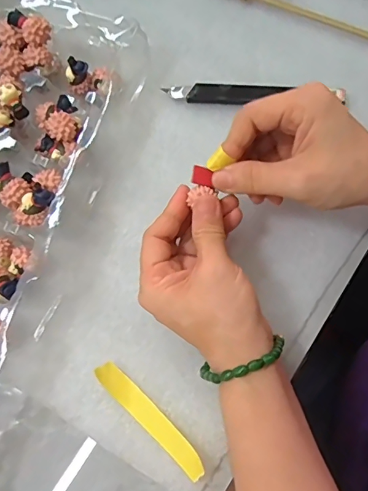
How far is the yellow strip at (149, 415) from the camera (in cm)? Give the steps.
Edges: (100, 366), (204, 475)
Physical size ≈ 9.7 cm
Apparent size = sqrt((204 - 100)^2 + (475 - 366)^2) = 151 px
Focal length ≈ 440 px
Distance = focal length * physical size / apparent size = 440 * 9.7 / 151 = 28.3 cm
